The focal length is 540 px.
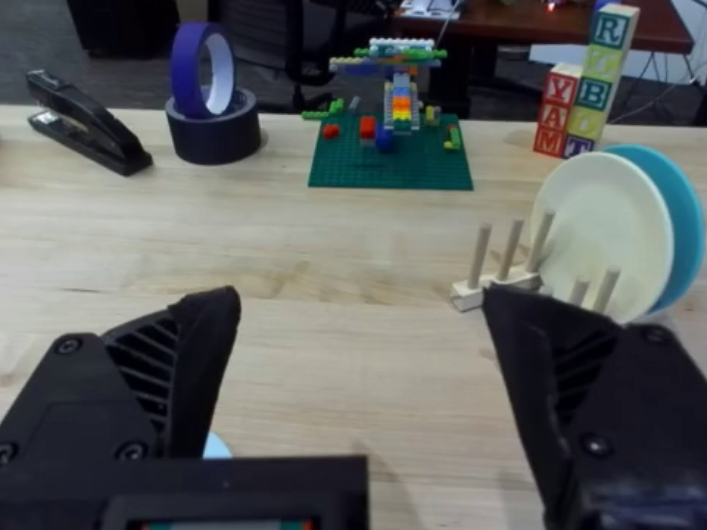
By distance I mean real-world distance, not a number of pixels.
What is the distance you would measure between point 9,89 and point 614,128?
3134 millimetres

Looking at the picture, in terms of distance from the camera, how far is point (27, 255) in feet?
1.471

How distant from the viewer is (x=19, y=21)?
362.6cm

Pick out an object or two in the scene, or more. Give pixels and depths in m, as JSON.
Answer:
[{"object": "teal plate", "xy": [670, 206], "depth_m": 0.320}, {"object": "cream plate", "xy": [606, 230], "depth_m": 0.343}]

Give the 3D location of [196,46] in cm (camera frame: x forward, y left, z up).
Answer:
(49.5, 14.5, 20.2)

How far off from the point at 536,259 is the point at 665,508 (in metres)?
0.316

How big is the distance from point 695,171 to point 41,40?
3.853m

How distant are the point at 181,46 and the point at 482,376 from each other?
15.51 inches

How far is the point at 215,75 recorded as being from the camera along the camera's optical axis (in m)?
0.575

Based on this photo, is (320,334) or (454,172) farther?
(454,172)

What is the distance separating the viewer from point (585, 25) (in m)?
1.226

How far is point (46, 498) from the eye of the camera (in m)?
0.096

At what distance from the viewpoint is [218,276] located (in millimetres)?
428

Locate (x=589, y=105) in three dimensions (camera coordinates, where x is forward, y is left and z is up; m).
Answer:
(0.518, -0.230, 0.155)

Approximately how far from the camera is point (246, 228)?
47.3cm

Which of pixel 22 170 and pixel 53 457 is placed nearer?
pixel 53 457

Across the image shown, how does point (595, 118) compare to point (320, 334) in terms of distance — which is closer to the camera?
point (320, 334)

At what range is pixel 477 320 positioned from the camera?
39.0 cm
